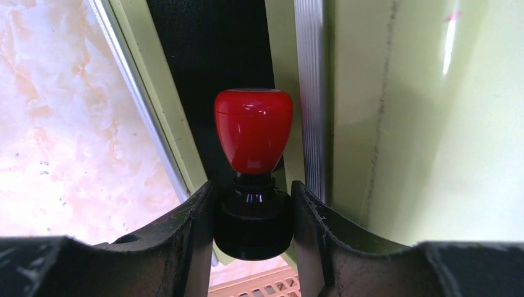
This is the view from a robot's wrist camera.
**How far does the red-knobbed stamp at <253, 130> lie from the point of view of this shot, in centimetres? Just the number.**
11.2

